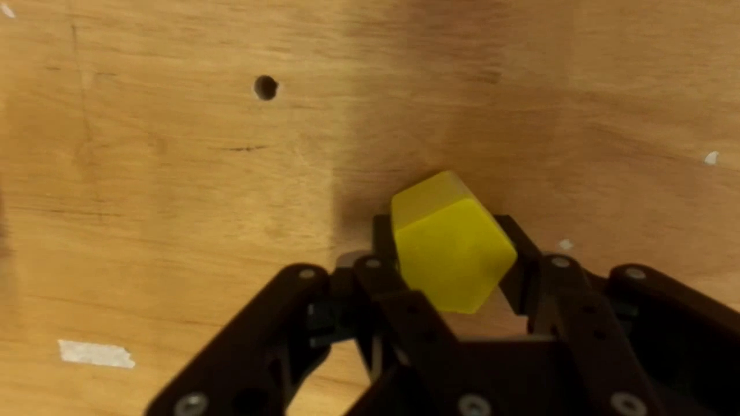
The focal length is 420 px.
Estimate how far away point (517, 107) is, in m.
0.160
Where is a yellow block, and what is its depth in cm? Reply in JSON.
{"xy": [457, 255], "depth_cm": 13.9}
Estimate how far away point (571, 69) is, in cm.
15.4
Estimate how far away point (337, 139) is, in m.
0.172
